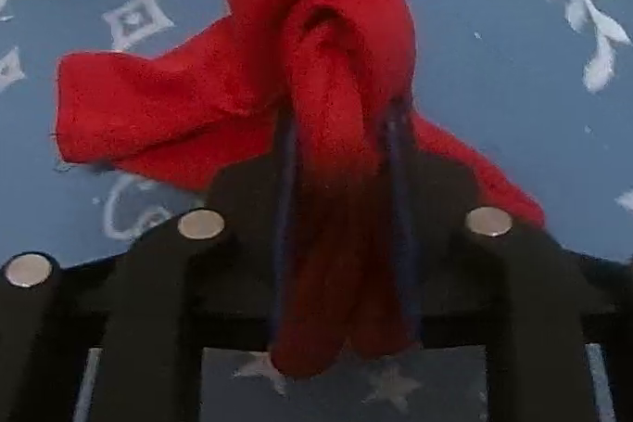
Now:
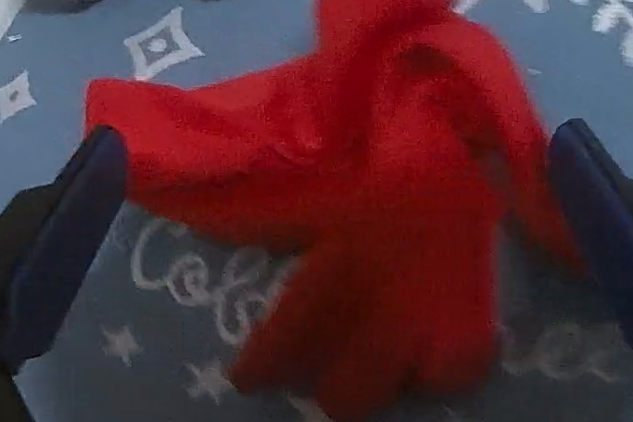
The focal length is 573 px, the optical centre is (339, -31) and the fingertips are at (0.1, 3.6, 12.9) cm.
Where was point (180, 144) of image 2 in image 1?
[138, 107]
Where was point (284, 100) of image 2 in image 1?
[219, 62]
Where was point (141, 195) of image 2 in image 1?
[110, 156]
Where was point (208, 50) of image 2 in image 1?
[178, 21]
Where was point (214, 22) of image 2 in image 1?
out of view
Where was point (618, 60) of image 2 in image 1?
[562, 25]
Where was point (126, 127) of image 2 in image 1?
[93, 95]
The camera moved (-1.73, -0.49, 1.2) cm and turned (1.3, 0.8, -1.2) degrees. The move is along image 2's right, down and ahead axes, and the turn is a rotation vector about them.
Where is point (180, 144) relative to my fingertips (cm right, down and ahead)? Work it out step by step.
Match in image 1: (138, 107)
Lens distortion: too large to triangulate
Depth ≈ 13.4 cm
Right of the camera ≈ -4.0 cm
Down from the camera ≈ 4.4 cm
Offset = (right, down, depth) - fingertips = (-4.0, 4.4, 13.4) - (0.1, 3.6, 12.9) = (-4.1, 0.8, 0.5) cm
Between the fingers? maybe
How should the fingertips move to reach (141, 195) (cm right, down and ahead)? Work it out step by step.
Match in image 1: (110, 156)
Lens distortion: too large to triangulate
Depth ≈ 13.4 cm
Right of the camera ≈ -5.1 cm
Down from the camera ≈ 5.9 cm
Offset = (right, down, depth) - fingertips = (-5.1, 5.9, 13.4) - (0.1, 3.6, 12.9) = (-5.2, 2.3, 0.5) cm
Between the fingers? no
